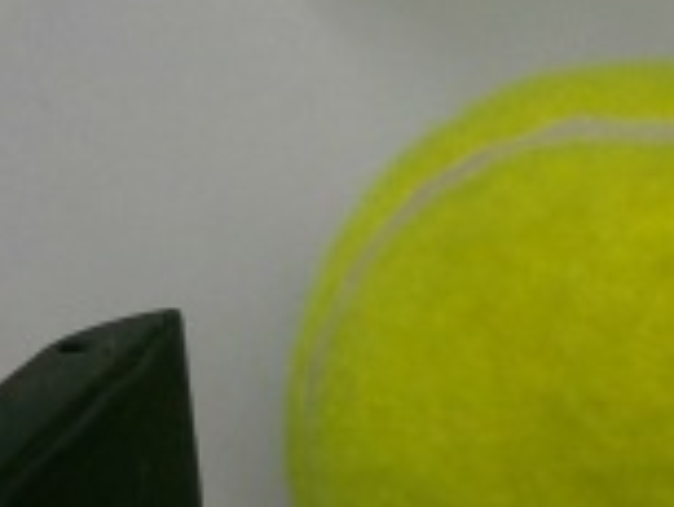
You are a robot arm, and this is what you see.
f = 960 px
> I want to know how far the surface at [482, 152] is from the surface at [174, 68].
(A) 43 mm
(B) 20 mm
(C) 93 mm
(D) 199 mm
C
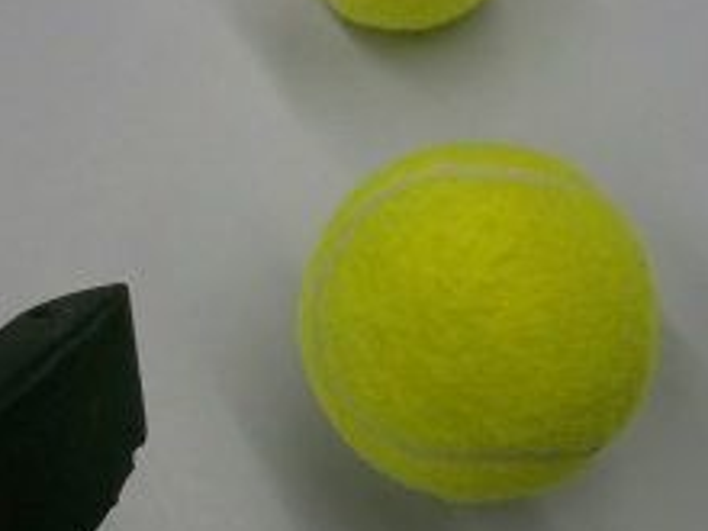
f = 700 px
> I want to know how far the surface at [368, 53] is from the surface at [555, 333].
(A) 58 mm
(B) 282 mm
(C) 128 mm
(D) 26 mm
C
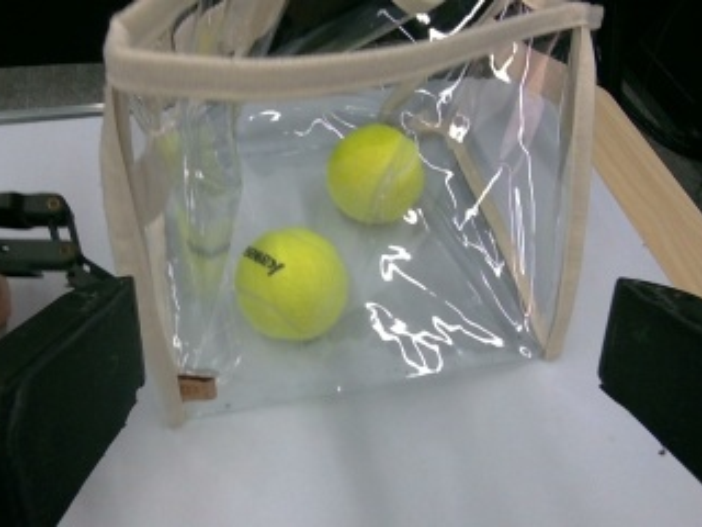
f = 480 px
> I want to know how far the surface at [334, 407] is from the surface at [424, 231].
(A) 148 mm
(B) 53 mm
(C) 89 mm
A
